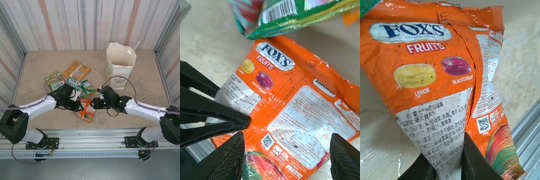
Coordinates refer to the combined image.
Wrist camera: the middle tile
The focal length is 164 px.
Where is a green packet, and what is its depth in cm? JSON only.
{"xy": [279, 8], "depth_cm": 14.9}
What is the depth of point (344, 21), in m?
0.17
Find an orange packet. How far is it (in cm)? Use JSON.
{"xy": [300, 112], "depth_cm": 14.2}
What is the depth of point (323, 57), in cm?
18.6
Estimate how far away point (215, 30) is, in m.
0.31
